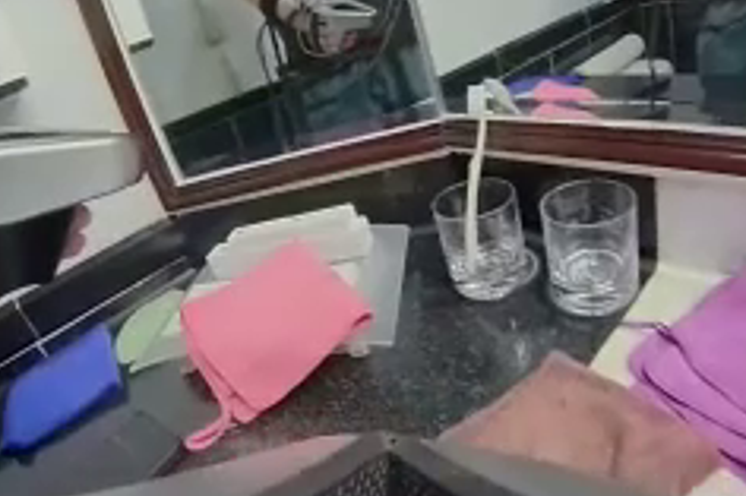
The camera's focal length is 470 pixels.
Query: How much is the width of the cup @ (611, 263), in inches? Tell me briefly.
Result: The physical width of the cup @ (611, 263) comes out to 2.9 inches.
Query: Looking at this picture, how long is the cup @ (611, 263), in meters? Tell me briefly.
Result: From one end to the other, the cup @ (611, 263) is roughly 0.111 meters.
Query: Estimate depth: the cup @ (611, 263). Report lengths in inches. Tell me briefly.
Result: Looking through the camera, the cup @ (611, 263) is about 14.0 inches away.
